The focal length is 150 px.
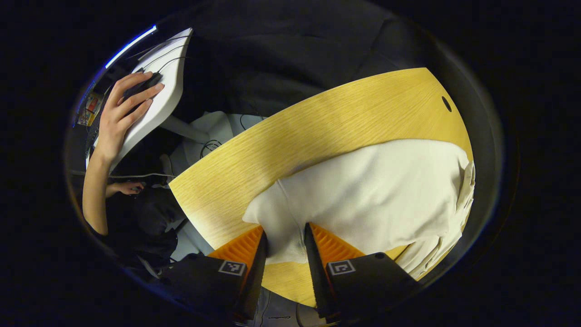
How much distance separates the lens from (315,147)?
0.14 metres

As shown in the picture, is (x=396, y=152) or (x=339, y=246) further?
(x=396, y=152)

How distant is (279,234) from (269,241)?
0.55 inches

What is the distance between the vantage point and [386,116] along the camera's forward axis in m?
0.15

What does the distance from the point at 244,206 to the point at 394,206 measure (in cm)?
17.1

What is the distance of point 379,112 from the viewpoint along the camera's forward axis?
0.478ft

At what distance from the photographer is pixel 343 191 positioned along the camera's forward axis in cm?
13.4

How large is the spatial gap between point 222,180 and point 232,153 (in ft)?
0.10

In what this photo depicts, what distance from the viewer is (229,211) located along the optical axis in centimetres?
13.0

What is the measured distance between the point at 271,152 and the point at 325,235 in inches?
3.92

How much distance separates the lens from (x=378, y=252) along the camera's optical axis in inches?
2.57

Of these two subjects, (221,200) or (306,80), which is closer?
(221,200)

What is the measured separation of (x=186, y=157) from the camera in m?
0.81

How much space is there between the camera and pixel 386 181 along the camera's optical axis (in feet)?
0.45

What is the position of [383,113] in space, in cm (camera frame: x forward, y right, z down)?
(14.6, 12.1, -7.7)

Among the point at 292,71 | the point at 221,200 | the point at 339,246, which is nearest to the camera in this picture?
the point at 339,246

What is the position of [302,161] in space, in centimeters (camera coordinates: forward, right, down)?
(13.6, 1.2, -0.6)

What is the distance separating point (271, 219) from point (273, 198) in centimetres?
2.4

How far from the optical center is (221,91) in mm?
663

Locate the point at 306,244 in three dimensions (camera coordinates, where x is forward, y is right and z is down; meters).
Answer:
(0.119, 0.016, 0.084)

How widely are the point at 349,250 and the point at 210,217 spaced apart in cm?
13.6

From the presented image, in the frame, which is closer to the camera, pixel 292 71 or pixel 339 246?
pixel 339 246

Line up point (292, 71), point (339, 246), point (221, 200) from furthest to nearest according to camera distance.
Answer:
point (292, 71)
point (221, 200)
point (339, 246)
